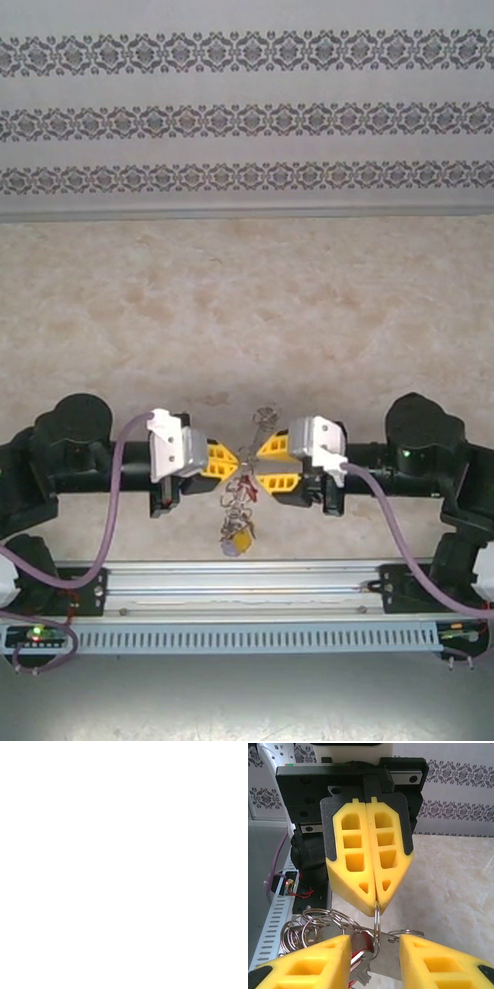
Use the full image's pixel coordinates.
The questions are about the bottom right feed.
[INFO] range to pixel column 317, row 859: 40 cm
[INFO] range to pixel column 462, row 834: 84 cm
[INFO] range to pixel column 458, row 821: 80 cm
